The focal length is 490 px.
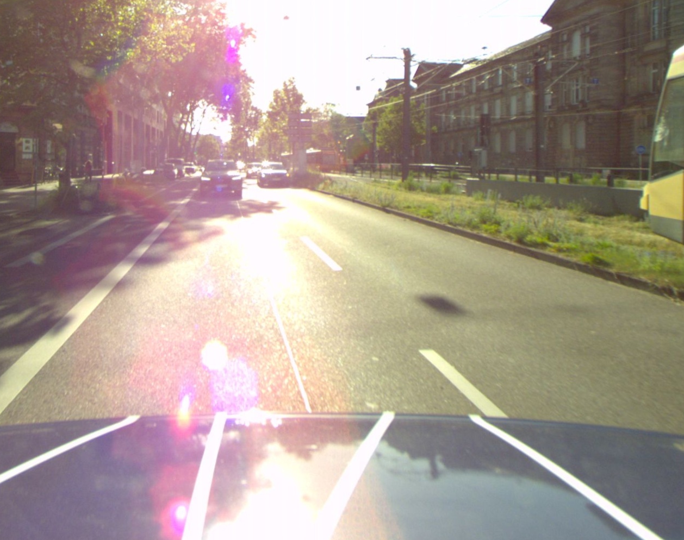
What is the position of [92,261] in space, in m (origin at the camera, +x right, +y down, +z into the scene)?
(-4.38, -0.07, 8.06)

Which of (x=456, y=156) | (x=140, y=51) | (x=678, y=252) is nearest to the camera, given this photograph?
(x=678, y=252)

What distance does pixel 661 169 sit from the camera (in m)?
8.32

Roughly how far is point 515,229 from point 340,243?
3411 mm

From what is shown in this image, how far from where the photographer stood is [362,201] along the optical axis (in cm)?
1726

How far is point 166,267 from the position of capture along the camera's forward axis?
307 inches

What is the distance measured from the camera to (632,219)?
8.55m

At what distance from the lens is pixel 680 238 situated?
25.2 ft

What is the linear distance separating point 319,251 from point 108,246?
434 centimetres

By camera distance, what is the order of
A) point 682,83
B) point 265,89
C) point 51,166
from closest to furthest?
point 682,83 → point 51,166 → point 265,89

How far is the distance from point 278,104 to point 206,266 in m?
37.9

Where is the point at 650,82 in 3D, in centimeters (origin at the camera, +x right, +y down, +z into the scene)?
(420, -271, 786)

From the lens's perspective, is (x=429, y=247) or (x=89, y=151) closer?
(x=429, y=247)

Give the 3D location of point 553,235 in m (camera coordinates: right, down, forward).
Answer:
(3.41, -0.69, 9.63)

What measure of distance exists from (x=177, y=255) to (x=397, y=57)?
2196cm

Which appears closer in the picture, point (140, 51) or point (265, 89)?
point (140, 51)

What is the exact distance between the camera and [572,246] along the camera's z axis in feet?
29.2

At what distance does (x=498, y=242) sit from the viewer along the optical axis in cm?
943

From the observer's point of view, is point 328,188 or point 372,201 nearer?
point 372,201

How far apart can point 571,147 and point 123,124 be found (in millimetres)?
48796

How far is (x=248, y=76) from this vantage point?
5348 centimetres

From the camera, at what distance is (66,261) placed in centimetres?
809

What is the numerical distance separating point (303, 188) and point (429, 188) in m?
6.43
